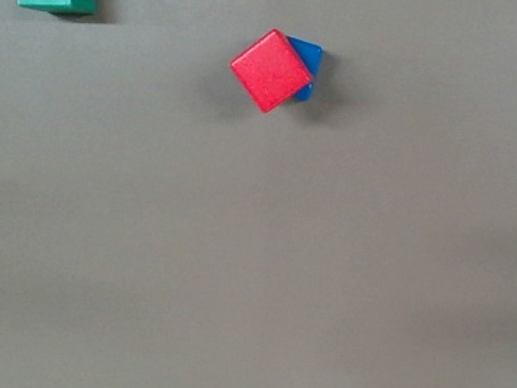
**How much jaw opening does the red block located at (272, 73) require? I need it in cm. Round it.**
5 centimetres

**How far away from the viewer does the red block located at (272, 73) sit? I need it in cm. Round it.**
47 centimetres

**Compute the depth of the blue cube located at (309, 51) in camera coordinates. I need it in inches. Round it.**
20 inches

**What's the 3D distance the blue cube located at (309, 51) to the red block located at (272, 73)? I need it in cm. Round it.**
6 centimetres

